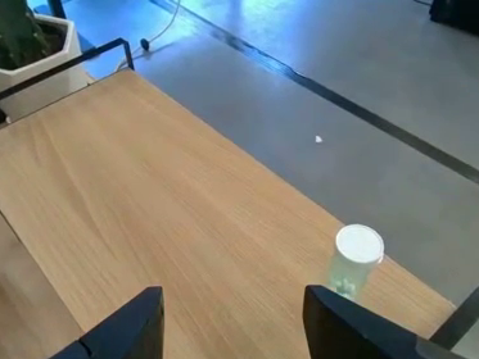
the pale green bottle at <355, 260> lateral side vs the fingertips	right
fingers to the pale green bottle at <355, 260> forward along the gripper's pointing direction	111 mm
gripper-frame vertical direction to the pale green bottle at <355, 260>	down
